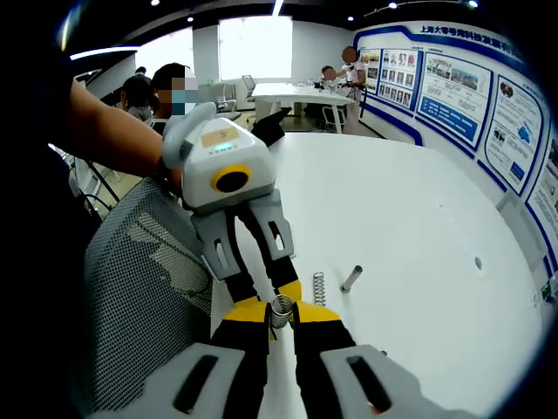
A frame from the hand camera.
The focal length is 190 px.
3D dist pixel (x=271, y=111) to the pin seen at (x=350, y=278) ... 201 cm
3D dist pixel (x=289, y=229) to pixel (x=341, y=106) ... 250 cm
3D dist pixel (x=335, y=318) to pixel (x=410, y=127) ... 317 cm
3D dist pixel (x=384, y=92) to pixel (x=398, y=78) ... 51 cm
distant one of pixel (x=410, y=127), the pin seen at (x=350, y=278) ... Pixel (x=410, y=127)
pixel (x=271, y=111) distance to camera ... 179 cm
farther item, pixel (x=289, y=229) vs pixel (x=384, y=92) ... Pixel (x=384, y=92)
